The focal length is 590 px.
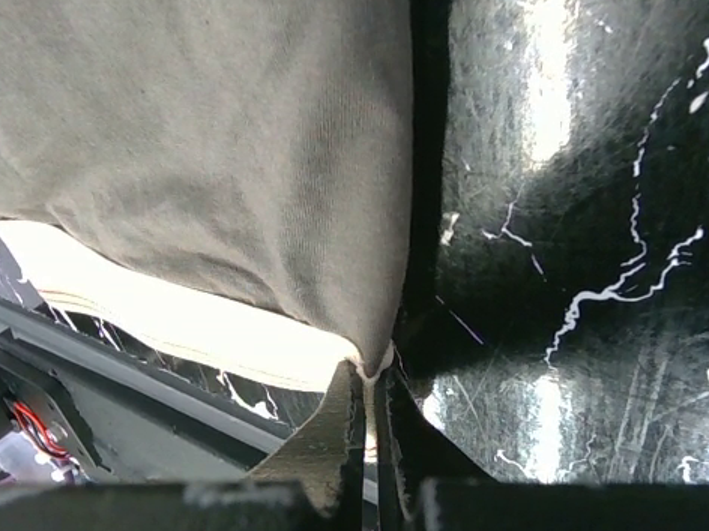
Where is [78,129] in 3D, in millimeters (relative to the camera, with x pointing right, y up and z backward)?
(-73, 36, -160)

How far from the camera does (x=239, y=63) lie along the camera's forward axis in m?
0.116

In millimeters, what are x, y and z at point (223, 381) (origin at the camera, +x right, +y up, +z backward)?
(-48, -42, -214)

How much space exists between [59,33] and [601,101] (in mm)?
127

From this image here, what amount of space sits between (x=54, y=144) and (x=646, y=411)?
164 millimetres

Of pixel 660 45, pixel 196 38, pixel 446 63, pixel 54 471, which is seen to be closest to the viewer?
pixel 660 45

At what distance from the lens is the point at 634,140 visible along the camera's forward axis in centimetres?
8.7

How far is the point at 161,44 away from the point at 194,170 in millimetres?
28

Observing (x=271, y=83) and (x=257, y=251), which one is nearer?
(x=271, y=83)

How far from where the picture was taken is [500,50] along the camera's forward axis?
92 mm

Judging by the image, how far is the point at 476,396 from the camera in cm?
13.7

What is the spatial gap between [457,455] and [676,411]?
49 mm

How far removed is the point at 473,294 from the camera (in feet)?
0.397

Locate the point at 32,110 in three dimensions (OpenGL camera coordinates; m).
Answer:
(-0.088, 0.043, -0.167)

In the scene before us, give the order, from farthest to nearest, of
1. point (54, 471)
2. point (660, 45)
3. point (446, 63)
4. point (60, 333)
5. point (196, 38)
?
point (54, 471) > point (60, 333) > point (196, 38) > point (446, 63) > point (660, 45)

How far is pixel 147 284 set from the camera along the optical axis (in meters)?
0.177

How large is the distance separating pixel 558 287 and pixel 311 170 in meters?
0.051

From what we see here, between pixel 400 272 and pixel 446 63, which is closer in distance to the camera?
pixel 446 63

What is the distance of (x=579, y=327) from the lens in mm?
110

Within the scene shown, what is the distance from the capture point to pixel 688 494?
32 millimetres

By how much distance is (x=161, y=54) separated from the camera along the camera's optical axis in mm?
130

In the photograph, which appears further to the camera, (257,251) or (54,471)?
(54,471)

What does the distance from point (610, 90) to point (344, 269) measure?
6.0 centimetres
